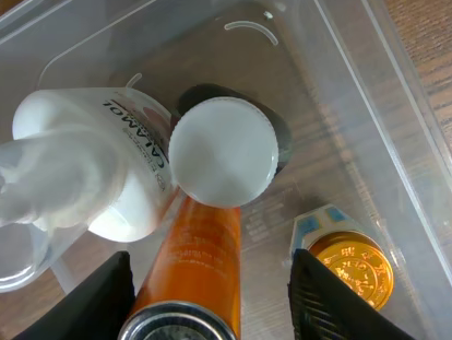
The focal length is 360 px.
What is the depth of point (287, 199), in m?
0.21
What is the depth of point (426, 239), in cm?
21.1
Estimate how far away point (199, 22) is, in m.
0.20
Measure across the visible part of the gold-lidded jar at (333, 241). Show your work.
Physical span ≈ 6.0 cm
Edge pixels: (297, 216), (393, 284)
Apparent span = sqrt((393 - 297)^2 + (284 - 216)^2) = 118 px
